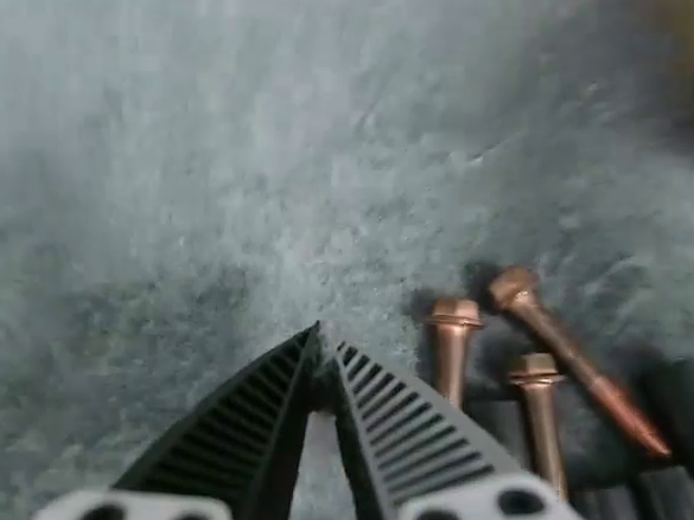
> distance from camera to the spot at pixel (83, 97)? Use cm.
22.7 cm or so.
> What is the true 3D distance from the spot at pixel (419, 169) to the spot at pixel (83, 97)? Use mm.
~145 mm
